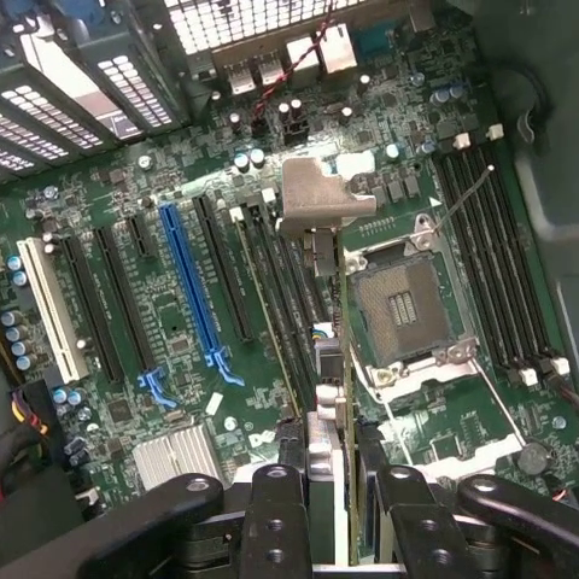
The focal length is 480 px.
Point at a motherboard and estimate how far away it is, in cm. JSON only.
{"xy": [158, 296], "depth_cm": 28.4}
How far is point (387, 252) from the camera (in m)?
0.285
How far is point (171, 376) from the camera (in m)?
0.286
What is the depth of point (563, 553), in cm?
8.5
